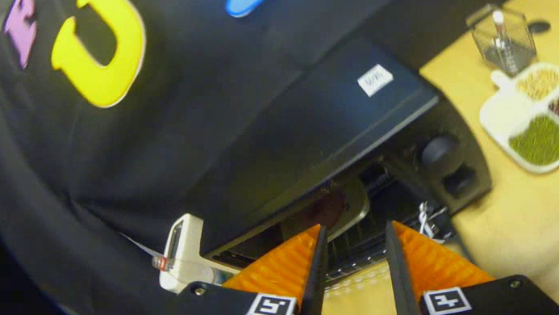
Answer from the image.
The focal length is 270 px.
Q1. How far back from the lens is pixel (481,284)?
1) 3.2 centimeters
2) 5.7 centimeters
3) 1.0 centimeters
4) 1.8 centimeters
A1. 2)

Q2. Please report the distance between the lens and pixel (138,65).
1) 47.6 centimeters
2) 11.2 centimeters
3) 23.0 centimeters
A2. 1)

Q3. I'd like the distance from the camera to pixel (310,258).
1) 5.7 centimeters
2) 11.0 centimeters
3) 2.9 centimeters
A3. 2)

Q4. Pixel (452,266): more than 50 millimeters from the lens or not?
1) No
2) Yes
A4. 2)

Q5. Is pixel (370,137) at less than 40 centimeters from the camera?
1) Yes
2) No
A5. 1)

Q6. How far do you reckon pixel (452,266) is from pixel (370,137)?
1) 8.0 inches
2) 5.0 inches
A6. 2)

